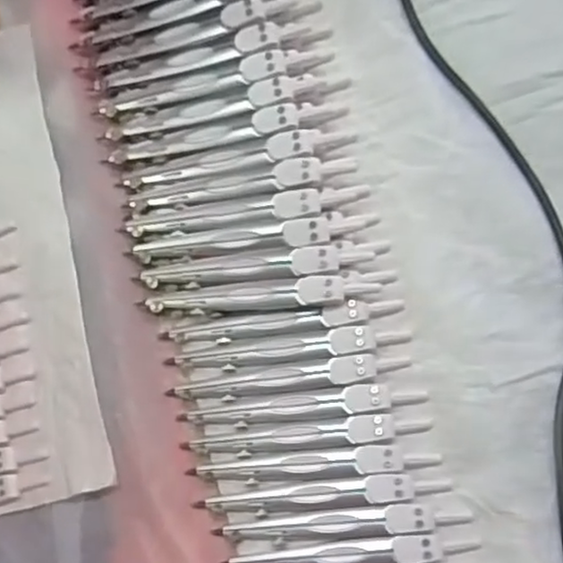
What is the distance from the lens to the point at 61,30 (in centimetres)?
42.9

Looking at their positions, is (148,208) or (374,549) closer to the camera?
(374,549)

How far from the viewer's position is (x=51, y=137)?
0.408 meters

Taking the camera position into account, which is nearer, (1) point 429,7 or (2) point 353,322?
(2) point 353,322

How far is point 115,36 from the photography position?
16.61 inches

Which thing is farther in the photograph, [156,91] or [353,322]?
[156,91]

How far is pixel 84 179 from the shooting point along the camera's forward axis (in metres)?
0.403

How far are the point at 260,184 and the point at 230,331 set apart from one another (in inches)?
3.19

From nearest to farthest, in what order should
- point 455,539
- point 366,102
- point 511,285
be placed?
point 455,539, point 511,285, point 366,102

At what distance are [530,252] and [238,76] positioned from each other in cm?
18.5

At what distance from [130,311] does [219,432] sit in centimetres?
8.4

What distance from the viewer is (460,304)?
1.178 ft

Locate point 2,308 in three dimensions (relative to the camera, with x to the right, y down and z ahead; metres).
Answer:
(-0.162, 0.016, 0.393)

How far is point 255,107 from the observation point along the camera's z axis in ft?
1.287

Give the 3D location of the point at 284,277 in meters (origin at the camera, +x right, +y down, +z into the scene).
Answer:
(0.001, -0.001, 0.369)

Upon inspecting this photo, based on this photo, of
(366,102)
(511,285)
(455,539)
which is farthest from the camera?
(366,102)

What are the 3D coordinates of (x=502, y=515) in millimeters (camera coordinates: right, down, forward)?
(110, 116, 330)

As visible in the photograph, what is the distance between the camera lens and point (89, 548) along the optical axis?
35.6 cm

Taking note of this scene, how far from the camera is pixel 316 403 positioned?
0.358m

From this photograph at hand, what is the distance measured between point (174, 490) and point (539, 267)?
8.80 inches

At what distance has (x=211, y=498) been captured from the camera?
35.3 centimetres

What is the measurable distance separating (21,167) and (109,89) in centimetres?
6.8

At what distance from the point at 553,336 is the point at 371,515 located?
130 mm
